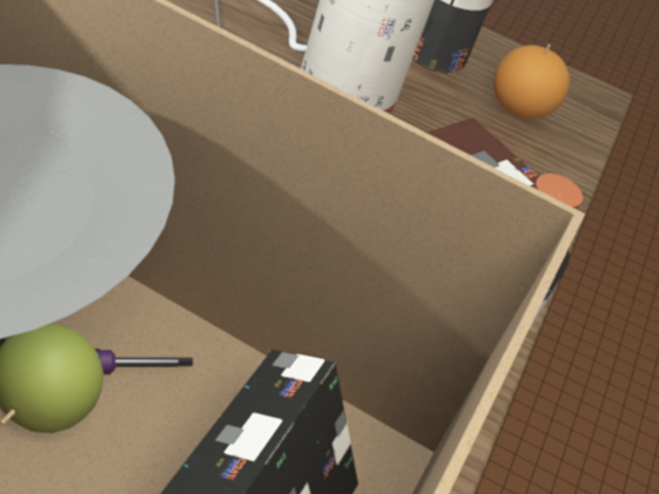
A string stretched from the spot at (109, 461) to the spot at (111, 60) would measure 0.237 meters.
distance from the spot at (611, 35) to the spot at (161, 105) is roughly 2.077 meters
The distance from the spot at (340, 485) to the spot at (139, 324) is 0.182 meters.
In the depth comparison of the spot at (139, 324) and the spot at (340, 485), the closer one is the spot at (340, 485).
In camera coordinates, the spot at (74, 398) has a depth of 0.540 meters.
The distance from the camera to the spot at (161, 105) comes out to 0.574 meters.
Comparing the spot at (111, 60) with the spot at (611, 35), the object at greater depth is the spot at (611, 35).
